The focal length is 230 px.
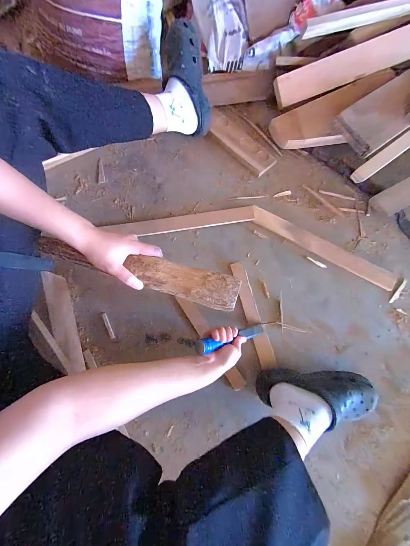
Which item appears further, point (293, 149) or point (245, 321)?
point (293, 149)

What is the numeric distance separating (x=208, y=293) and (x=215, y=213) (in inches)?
12.95

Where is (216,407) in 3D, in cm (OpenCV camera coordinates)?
(2.6, 31.7, 55.0)

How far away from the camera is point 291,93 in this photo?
0.64 meters

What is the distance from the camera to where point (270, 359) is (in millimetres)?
561

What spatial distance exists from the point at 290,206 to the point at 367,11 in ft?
1.56

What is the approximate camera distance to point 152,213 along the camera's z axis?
2.153ft

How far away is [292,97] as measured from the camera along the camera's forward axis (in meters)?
0.65

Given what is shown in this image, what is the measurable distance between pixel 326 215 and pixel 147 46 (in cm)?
66.5

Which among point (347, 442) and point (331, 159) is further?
point (331, 159)

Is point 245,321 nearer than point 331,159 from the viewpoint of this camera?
Yes

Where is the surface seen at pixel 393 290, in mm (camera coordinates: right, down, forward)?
(476, 45, 591)

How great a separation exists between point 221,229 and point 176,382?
15.90 inches

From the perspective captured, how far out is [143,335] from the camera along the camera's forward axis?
0.59 meters

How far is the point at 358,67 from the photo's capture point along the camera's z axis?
0.62 m

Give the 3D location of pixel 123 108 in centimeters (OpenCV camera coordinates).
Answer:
(-18.5, -37.5, 53.4)

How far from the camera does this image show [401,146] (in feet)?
1.96

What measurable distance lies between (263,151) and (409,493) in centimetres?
87.1

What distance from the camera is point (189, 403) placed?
555 mm

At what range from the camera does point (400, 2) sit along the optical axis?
1.829 feet

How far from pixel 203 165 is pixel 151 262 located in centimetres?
42.8
